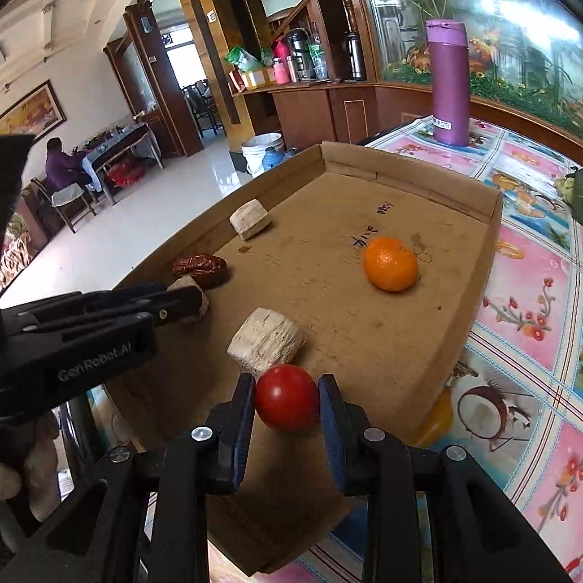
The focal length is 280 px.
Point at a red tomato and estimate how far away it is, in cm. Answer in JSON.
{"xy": [286, 393], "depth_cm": 10.9}
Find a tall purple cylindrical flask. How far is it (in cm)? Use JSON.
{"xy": [458, 124], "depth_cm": 28.3}
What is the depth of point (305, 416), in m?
0.110
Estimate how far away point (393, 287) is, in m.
0.156
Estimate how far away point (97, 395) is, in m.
0.168
